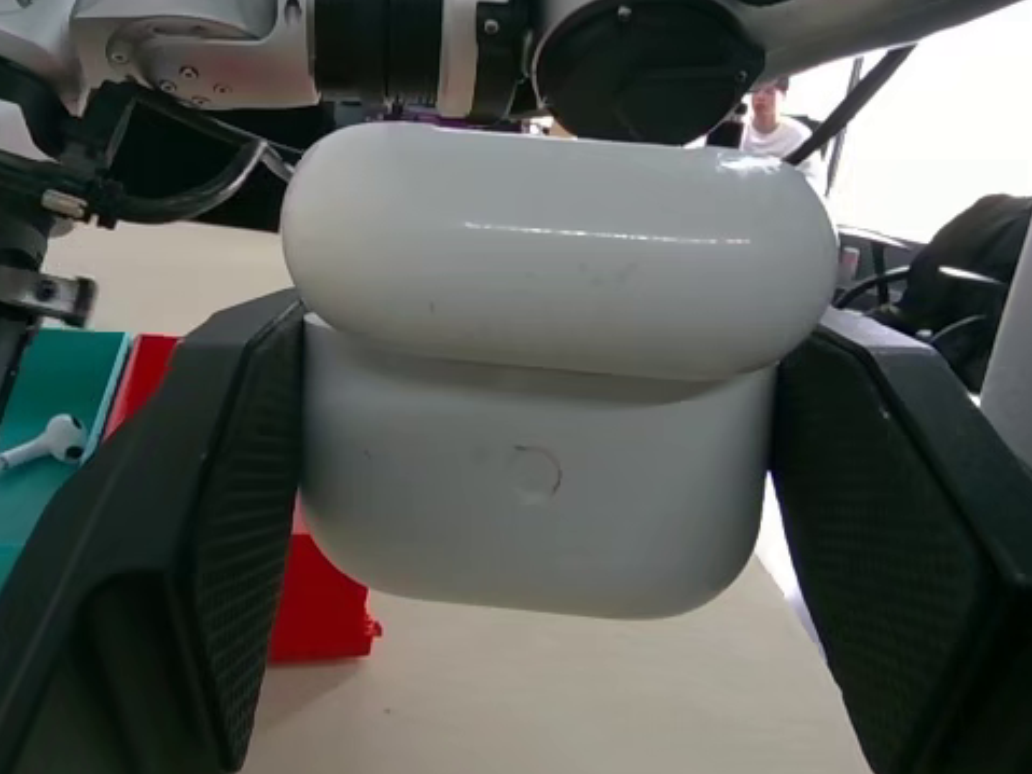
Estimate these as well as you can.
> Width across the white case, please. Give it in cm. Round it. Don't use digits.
five centimetres
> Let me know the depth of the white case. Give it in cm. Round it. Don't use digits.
eight centimetres
